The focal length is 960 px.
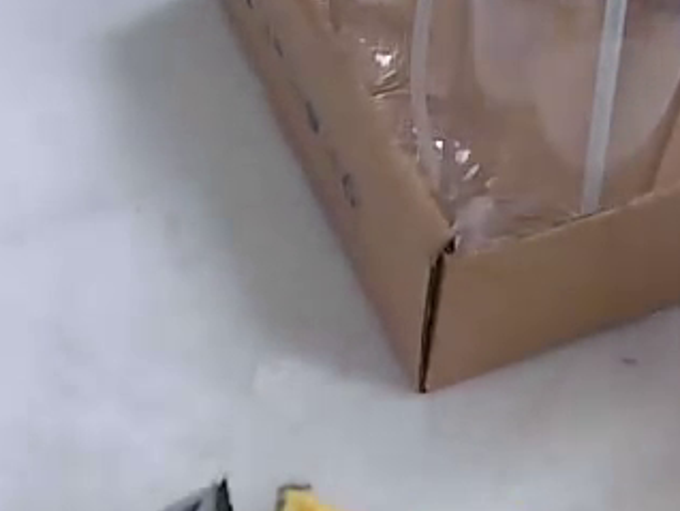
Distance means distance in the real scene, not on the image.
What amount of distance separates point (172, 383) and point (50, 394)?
29 millimetres

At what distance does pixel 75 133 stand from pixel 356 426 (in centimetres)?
12.3

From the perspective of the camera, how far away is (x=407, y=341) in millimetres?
222

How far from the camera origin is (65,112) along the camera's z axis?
283mm

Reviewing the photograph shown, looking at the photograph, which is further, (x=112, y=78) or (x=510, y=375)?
(x=112, y=78)

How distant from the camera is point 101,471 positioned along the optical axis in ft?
0.703

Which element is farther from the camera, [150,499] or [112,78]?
[112,78]

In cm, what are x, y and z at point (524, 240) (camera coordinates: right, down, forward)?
(3.8, -0.3, 19.8)

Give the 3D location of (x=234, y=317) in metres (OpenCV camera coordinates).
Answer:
(-0.026, 0.015, 0.240)

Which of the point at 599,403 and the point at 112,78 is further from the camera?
the point at 112,78

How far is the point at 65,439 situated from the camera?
0.219 metres

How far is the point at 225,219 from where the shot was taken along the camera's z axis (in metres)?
0.259

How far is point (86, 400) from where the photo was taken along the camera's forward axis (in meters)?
0.225

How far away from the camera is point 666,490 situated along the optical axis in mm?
213

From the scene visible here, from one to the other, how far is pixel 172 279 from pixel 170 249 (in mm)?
10

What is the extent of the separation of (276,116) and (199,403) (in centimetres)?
9.5

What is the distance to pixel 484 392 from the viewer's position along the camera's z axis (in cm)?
22.7

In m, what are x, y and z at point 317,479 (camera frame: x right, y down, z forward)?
(-0.005, 0.050, 0.214)

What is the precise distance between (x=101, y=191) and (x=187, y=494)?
94 millimetres

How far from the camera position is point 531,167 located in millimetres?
258
